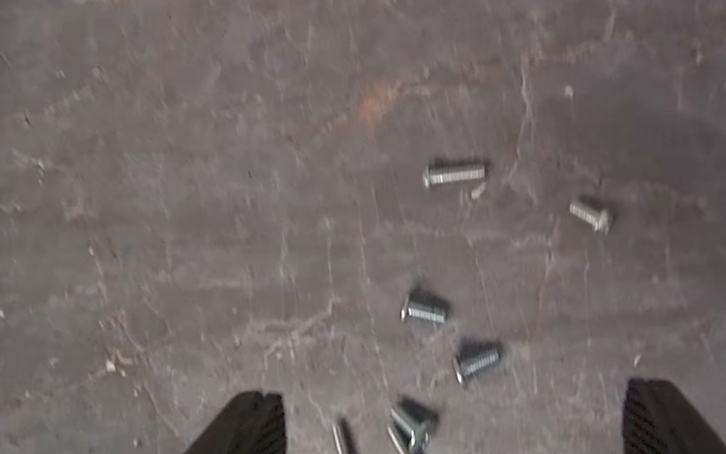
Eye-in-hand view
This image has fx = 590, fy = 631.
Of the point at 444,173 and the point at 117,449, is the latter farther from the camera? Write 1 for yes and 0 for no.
1
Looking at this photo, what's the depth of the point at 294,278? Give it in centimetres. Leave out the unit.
25.2
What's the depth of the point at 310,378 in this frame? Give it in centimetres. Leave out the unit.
24.7
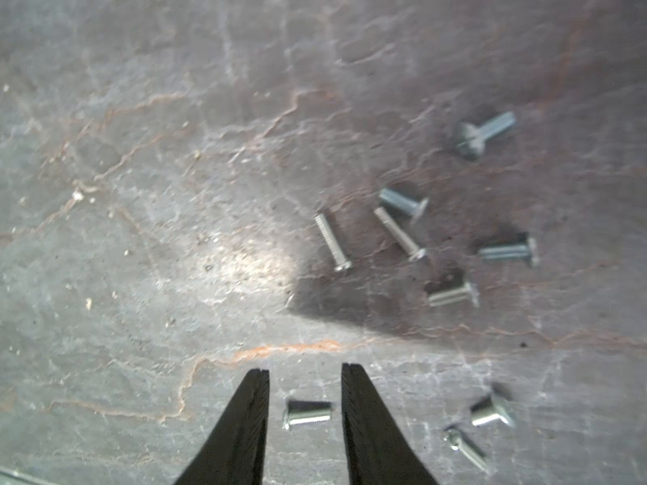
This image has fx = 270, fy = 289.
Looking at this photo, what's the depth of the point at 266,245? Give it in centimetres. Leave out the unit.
11.3
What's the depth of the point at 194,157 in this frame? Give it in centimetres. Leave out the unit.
10.4
